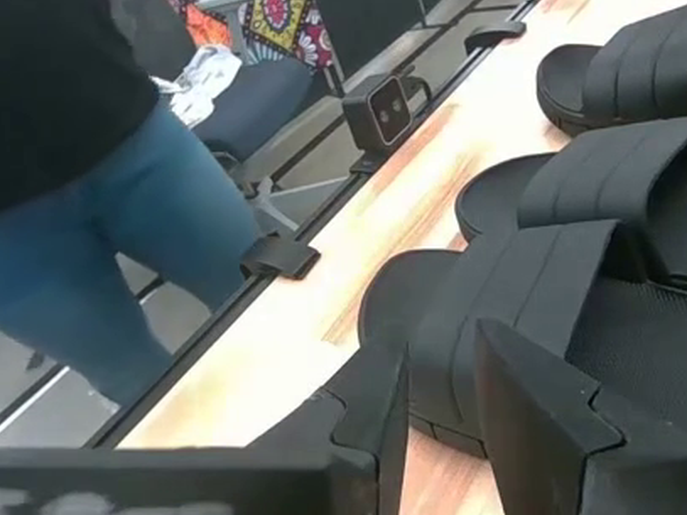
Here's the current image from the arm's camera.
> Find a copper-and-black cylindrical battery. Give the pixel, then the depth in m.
Not in the image
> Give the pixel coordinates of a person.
(34, 139)
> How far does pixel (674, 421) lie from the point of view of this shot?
0.175m
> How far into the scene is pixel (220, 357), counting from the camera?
0.321m
